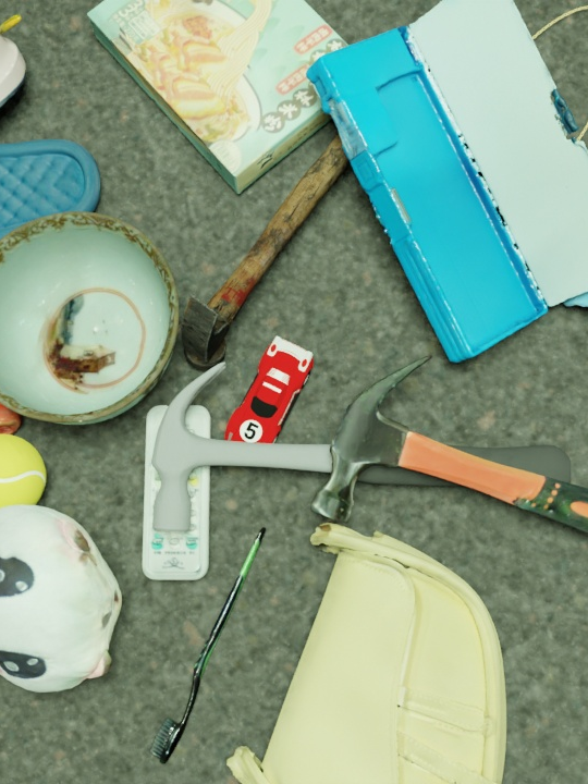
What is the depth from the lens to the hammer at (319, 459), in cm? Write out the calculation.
Edge pixels: (145, 522), (535, 448)
Actual span across the view ≈ 29.6 cm
Span in pixels = sqrt((535 - 145)^2 + (522 - 448)^2) = 397 px
Focal length ≈ 1000 px
Depth = focal length * actual span / span in pixels = 1000 * 29.6 / 397 = 74.6 cm
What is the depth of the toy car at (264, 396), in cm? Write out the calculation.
Edge pixels: (295, 344), (246, 442)
Actual span across the view ≈ 8.5 cm
Span in pixels = sqrt((295 - 246)^2 + (442 - 344)^2) = 110 px
Depth = focal length * actual span / span in pixels = 1000 * 8.5 / 110 = 77.3 cm
